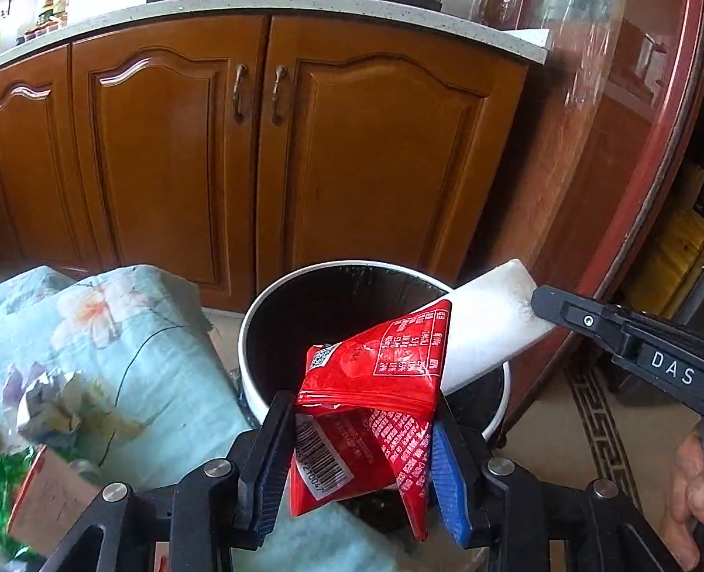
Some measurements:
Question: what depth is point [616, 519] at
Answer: 4.6 cm.

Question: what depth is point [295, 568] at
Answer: 15.0 cm.

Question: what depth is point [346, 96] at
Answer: 59.3 cm.

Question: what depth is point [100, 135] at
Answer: 61.7 cm.

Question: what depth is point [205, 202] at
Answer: 72.5 cm.

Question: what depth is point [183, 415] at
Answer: 21.4 cm.

